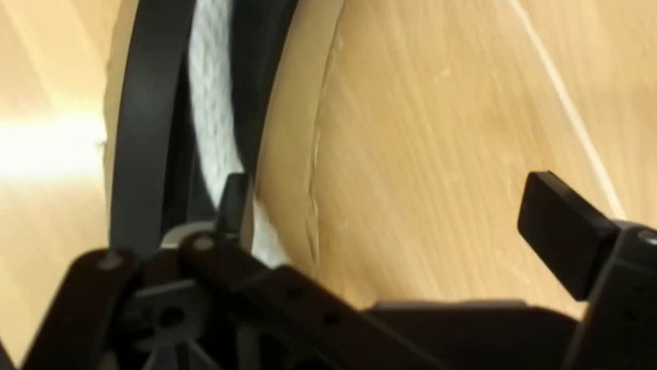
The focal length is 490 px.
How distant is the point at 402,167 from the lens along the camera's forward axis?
1.015ft

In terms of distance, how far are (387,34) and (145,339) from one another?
24.2cm

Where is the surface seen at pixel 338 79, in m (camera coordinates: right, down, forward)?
(0.006, -0.067, 0.309)

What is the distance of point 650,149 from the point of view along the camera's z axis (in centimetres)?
28.7

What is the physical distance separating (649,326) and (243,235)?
0.283 ft

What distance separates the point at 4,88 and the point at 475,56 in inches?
11.43

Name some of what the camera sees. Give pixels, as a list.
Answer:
- board (142, 131)
- rope (213, 66)

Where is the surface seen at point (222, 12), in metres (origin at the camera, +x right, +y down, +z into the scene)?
(-0.042, -0.069, 0.192)

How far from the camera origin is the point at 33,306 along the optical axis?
31.8 cm

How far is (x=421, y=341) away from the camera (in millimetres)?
75

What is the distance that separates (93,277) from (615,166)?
290 mm

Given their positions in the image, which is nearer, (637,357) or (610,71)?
(637,357)

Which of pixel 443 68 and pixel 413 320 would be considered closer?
pixel 413 320

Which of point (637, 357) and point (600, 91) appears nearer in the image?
point (637, 357)

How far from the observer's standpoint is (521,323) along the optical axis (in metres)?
0.09

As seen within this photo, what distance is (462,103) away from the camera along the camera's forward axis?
0.979ft

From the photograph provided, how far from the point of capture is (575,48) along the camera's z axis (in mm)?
284

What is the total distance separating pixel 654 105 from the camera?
283 mm
